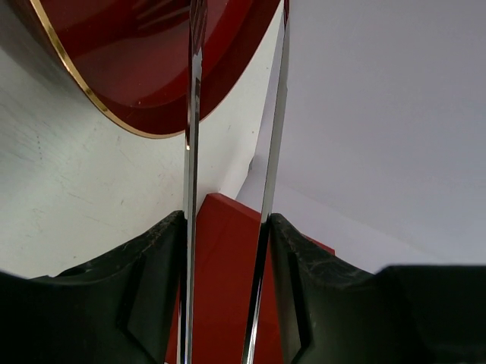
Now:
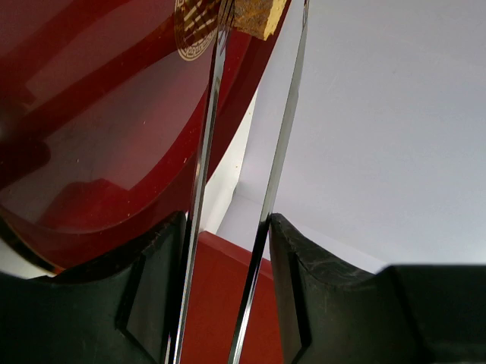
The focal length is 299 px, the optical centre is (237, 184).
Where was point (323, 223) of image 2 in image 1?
[341, 199]
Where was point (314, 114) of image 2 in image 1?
[334, 67]
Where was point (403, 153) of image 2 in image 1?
[429, 109]
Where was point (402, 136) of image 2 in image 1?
[428, 87]
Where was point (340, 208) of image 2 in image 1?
[359, 180]
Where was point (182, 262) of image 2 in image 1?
on the gripper
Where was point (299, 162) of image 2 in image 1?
[318, 128]
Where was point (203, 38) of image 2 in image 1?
out of view
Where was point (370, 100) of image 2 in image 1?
[395, 45]
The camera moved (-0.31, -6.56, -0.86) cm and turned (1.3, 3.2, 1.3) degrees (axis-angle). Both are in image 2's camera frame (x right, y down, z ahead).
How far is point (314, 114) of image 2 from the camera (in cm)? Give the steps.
In image 1: (334, 67)
Lens distortion: small
Without the rotation = (334, 67) rotated by (-1.3, -3.2, -1.3) degrees = (313, 75)
Shift in y = 75 - 114 = -39 px
Pixels from centre = 75 - 184 = -109 px
Depth = (focal length · move down - pixels from centre · move ahead) / shift = (299 · (-6.56) - (-109) · (-0.86)) / (-39) = (-1961.44 - 93.74) / (-39) = -2055.18 / (-39) = 52.7 cm
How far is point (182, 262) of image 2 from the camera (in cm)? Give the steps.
In image 1: it moves with the camera, so can't triangulate
Depth by eye ≈ 13.6 cm
